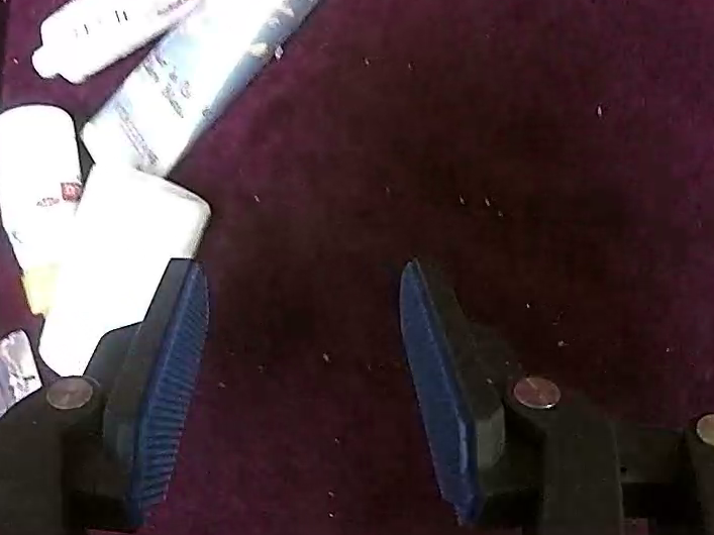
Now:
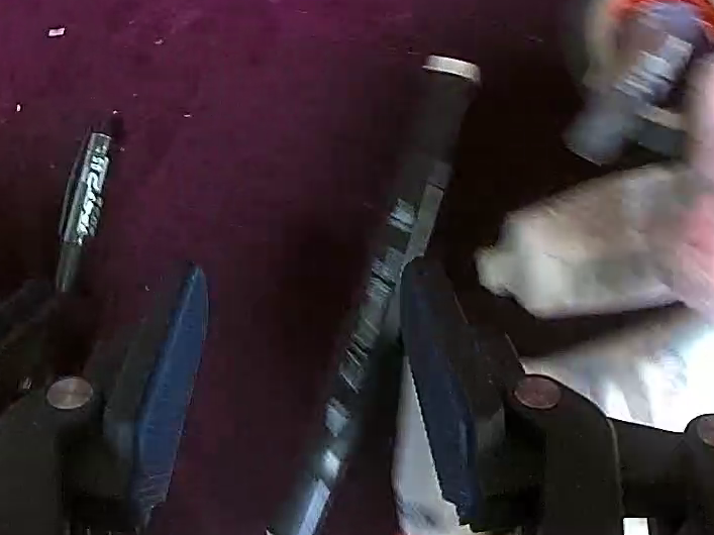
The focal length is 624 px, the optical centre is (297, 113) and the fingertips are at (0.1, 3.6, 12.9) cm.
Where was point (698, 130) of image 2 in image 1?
out of view
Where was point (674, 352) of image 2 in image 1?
[164, 62]
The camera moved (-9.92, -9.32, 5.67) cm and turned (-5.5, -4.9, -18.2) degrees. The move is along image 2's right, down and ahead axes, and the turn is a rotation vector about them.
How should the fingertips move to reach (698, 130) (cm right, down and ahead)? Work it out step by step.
Match in image 1: out of view, so can't triangulate
Depth by eye ~ 11.8 cm
Right of the camera ~ 8.9 cm
Down from the camera ~ 0.4 cm
Offset = (right, down, depth) - fingertips = (8.9, 0.4, 11.8) - (0.1, 3.6, 12.9) = (8.8, -3.2, -1.1) cm
Would the fingertips close on that exact spot? no
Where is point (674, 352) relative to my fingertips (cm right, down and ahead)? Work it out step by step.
Match in image 1: (164, 62)
Lens distortion: too large to triangulate
Depth by eye ~ 11.6 cm
Right of the camera ~ 8.7 cm
Down from the camera ~ 5.5 cm
Offset = (right, down, depth) - fingertips = (8.7, 5.5, 11.6) - (0.1, 3.6, 12.9) = (8.6, 1.9, -1.3) cm
Would the fingertips close on that exact spot? no
